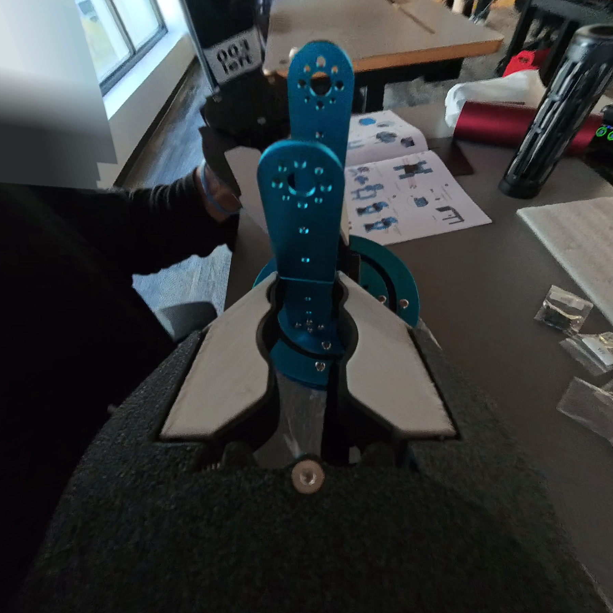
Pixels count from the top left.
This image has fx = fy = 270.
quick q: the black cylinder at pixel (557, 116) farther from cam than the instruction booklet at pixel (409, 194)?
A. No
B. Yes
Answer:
A.
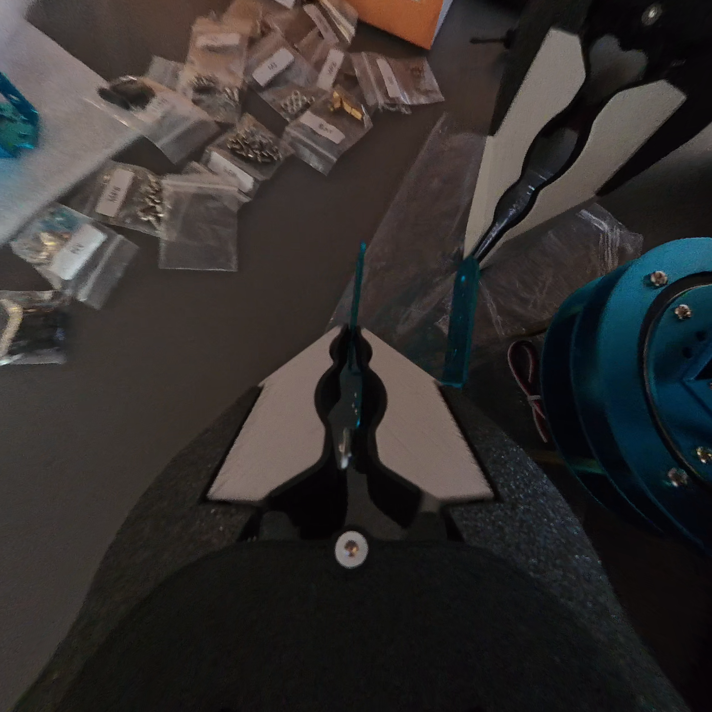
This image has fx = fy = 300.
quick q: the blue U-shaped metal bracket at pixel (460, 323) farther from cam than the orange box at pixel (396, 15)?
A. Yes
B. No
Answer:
B.
